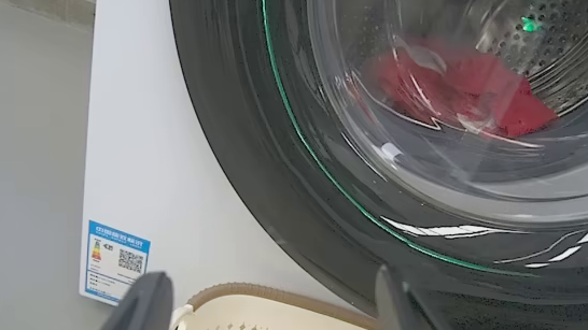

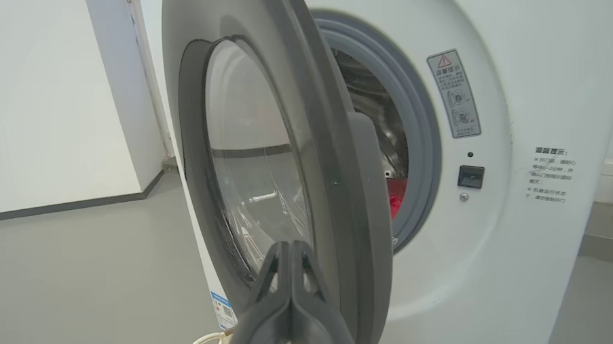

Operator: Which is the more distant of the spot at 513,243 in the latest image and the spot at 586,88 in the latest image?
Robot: spot at 513,243 in the latest image
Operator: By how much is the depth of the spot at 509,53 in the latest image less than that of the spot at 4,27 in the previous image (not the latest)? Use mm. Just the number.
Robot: 647
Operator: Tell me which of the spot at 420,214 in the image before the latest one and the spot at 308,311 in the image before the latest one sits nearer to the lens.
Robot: spot at 420,214 in the image before the latest one
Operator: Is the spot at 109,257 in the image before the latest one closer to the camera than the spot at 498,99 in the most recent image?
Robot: nope
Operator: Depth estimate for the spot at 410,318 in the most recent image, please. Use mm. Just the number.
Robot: 404
